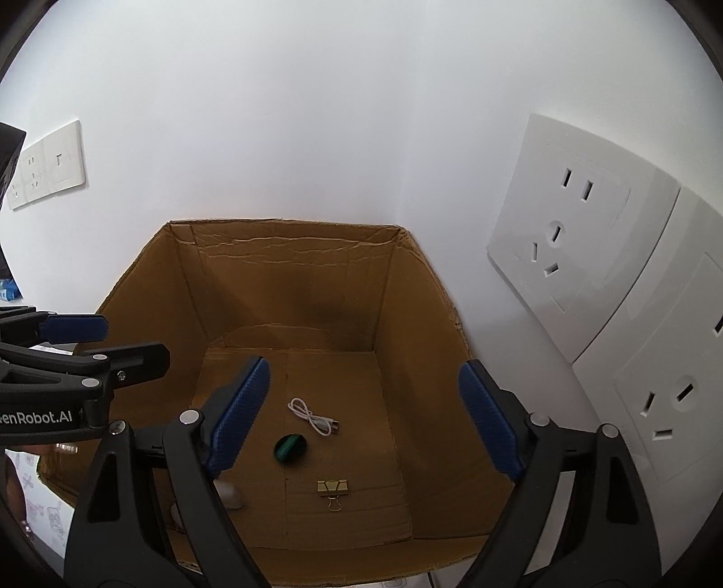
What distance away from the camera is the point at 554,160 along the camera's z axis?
0.093 metres

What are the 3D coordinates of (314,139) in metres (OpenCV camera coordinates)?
(-0.048, -0.144, 0.244)

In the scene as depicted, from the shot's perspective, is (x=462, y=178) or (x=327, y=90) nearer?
(x=462, y=178)

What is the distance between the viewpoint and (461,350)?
0.567ft

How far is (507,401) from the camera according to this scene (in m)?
0.078

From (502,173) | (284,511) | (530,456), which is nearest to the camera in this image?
(530,456)

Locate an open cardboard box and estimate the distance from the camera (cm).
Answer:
[420, 288], 24.5 cm

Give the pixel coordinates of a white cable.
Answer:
(313, 417)

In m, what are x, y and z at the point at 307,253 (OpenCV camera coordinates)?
(-0.062, -0.037, 0.304)

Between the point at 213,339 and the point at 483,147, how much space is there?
1.347 ft

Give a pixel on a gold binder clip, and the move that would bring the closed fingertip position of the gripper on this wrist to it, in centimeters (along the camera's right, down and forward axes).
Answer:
(334,488), offset (-3.2, 18.0, 11.0)

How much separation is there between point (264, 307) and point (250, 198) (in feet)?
0.477

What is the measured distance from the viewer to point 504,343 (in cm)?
14.2

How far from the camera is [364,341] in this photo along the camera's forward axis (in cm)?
40.0

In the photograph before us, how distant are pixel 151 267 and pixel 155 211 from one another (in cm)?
7.7

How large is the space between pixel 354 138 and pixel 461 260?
16.3 centimetres

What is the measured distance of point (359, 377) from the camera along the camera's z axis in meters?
0.374

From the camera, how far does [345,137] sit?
0.248 metres

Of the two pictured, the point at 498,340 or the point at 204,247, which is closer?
the point at 498,340

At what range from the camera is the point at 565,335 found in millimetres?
93
